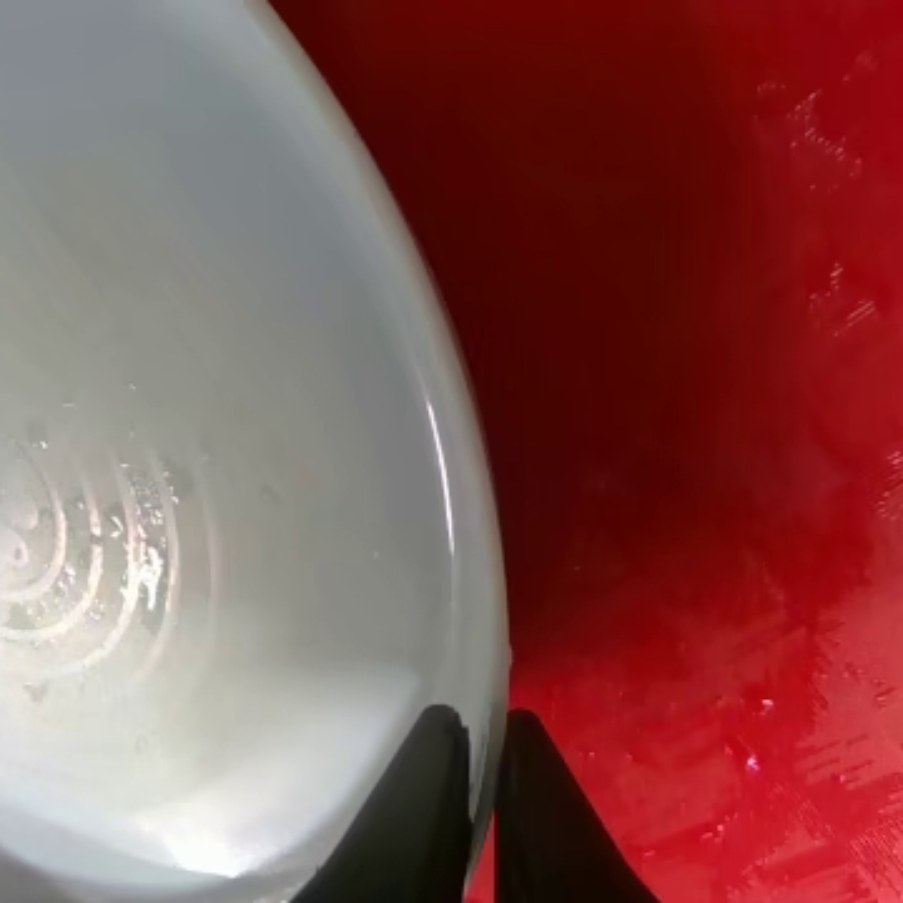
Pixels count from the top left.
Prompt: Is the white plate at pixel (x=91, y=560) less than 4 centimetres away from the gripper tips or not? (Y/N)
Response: N

